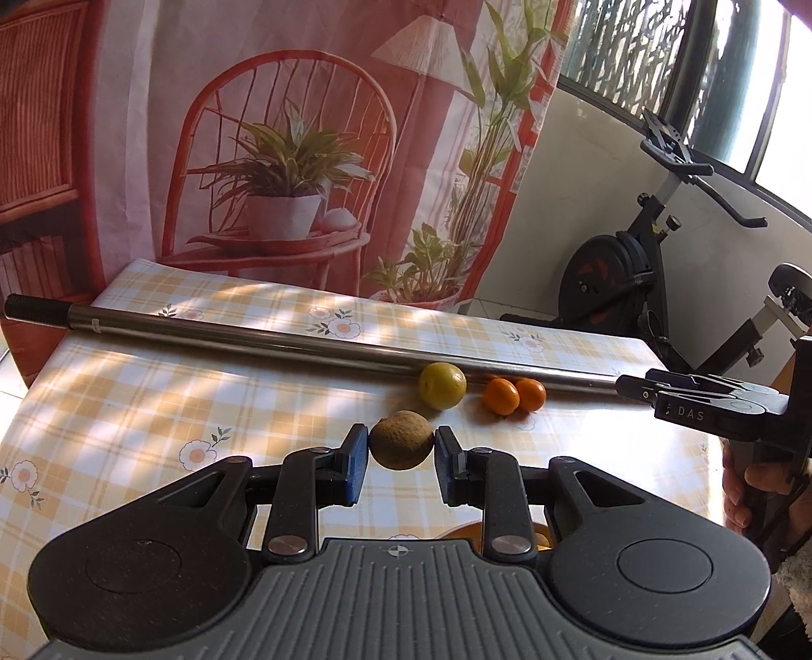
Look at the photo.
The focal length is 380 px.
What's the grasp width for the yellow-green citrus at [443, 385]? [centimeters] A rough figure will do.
Approximately 5 cm

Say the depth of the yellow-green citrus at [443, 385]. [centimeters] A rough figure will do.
Approximately 36 cm

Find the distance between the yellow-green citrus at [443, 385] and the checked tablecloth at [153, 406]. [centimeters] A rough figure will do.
Approximately 27 cm

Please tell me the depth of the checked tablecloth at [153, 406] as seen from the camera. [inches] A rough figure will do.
Approximately 11 in

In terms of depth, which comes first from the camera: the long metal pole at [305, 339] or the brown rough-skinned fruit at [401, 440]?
The brown rough-skinned fruit

